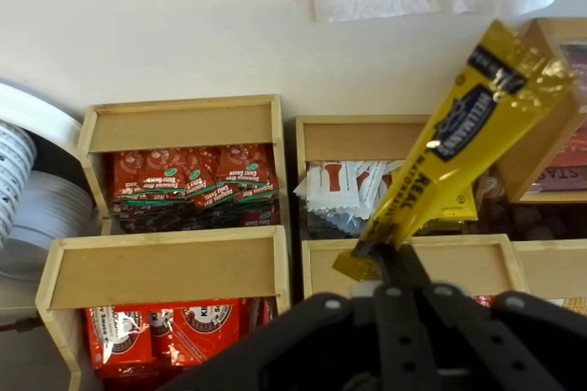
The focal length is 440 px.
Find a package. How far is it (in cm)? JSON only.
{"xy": [116, 328], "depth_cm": 36.3}
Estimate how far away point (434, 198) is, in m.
0.138
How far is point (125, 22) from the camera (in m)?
0.316
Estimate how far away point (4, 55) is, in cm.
33.7
